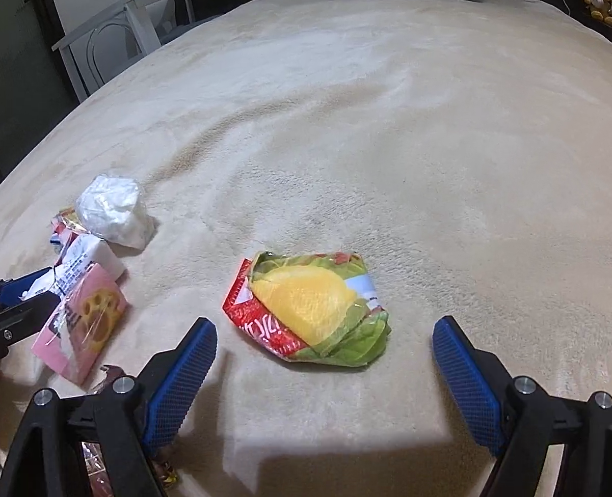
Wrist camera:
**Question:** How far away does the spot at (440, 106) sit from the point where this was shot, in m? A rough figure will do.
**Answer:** 0.22 m

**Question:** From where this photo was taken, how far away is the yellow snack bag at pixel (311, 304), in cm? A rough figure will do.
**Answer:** 12 cm

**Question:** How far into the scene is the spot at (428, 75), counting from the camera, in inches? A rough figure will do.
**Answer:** 10 in

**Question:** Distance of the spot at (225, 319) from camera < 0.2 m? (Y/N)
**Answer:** Y

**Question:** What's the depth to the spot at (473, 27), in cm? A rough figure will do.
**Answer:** 41 cm

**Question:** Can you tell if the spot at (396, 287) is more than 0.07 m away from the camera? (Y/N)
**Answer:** Y

